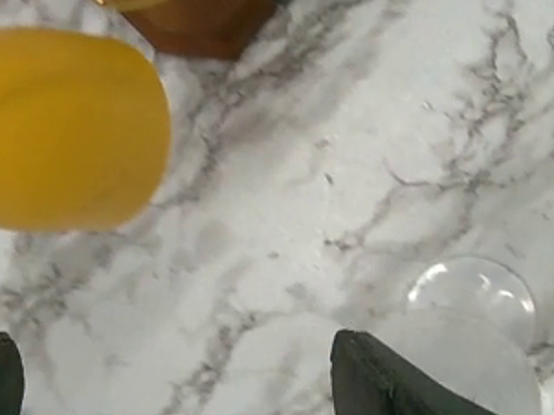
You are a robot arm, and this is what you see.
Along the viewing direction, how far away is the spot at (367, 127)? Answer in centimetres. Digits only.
39.7
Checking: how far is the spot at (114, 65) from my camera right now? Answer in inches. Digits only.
11.0
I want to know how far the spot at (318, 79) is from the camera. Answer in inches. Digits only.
15.9
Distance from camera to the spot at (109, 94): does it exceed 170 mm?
yes
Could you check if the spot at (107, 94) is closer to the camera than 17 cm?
no
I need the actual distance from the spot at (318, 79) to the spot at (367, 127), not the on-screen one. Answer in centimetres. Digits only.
3.8
